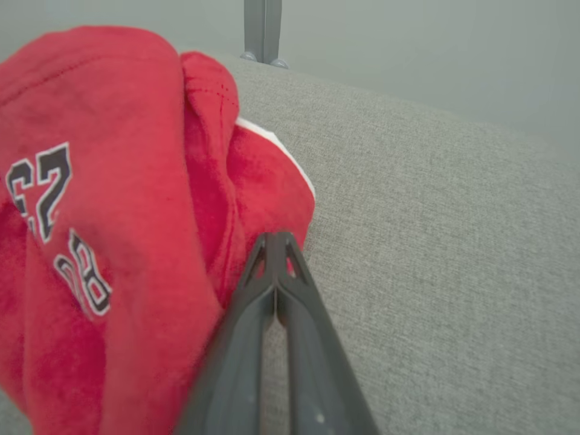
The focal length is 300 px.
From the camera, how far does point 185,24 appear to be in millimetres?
588

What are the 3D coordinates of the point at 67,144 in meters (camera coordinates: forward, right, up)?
(0.090, -0.072, 0.024)

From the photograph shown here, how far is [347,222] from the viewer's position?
6.48 inches

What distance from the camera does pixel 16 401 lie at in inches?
3.23

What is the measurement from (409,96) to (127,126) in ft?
1.861

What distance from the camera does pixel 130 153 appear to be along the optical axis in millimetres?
79

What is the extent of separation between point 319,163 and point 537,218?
5.32 inches

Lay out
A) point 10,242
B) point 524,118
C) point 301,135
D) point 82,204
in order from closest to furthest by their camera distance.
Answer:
point 82,204 < point 10,242 < point 301,135 < point 524,118

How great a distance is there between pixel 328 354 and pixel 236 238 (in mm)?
46

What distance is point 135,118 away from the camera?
83 millimetres

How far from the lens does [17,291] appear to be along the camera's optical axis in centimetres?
9.1

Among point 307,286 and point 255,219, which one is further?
point 255,219

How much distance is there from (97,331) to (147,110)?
0.228ft

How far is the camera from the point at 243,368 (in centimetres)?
6.0

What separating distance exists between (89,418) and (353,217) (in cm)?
13.9

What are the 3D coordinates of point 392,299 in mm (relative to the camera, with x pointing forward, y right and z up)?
(141, 46, -38)

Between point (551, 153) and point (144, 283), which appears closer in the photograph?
point (144, 283)

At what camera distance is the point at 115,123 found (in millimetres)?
84

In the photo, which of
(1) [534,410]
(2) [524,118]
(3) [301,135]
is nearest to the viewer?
(1) [534,410]

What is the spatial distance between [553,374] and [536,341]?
0.047ft

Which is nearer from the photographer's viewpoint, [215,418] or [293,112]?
[215,418]

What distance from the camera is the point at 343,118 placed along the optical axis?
23.4cm

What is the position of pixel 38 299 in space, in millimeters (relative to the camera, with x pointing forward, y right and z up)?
(87, -80, -26)
